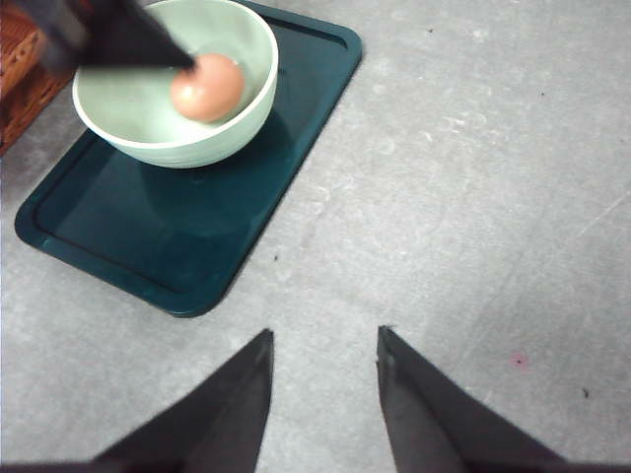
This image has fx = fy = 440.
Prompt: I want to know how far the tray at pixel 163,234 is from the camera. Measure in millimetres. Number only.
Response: 300

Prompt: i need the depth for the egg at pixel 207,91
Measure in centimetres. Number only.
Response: 30.0

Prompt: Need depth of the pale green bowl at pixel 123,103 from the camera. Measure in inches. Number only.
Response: 12.3

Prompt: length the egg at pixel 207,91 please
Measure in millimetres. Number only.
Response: 53

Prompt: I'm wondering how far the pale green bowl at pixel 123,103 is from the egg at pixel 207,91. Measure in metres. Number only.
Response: 0.063

